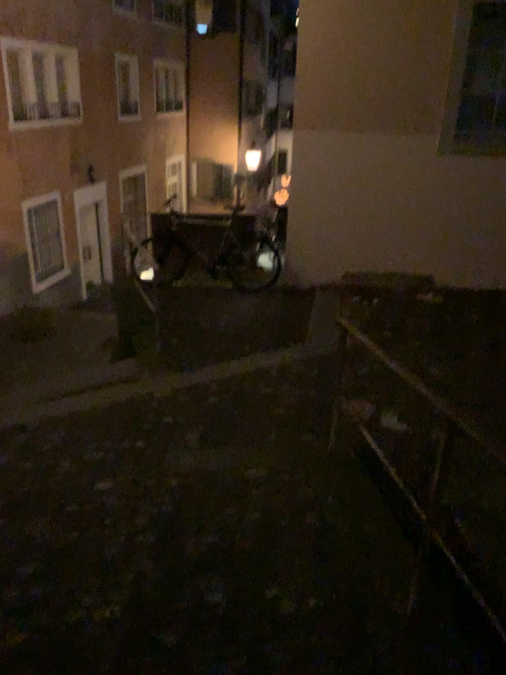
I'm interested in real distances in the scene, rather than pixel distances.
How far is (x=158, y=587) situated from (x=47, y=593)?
395mm

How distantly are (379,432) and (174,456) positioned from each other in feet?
4.65

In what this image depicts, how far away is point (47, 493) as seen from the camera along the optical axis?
2.80 meters

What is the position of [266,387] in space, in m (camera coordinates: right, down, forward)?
(0.11, 0.44, 4.30)

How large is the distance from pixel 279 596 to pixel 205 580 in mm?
285

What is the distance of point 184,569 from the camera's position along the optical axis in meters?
2.13

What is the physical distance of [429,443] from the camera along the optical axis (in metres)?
3.62

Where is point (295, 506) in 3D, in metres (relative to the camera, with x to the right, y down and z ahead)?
(0.20, 0.80, 2.57)

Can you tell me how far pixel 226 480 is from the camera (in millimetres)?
2883

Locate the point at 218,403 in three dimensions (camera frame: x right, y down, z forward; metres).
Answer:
(-0.24, 0.52, 4.04)

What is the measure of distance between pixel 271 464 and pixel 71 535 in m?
1.11

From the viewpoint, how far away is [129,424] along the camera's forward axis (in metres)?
3.71

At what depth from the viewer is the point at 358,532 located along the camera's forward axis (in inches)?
92.7

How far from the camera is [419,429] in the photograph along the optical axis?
12.3 ft

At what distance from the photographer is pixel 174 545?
2.29 meters

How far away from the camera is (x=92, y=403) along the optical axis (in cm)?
411
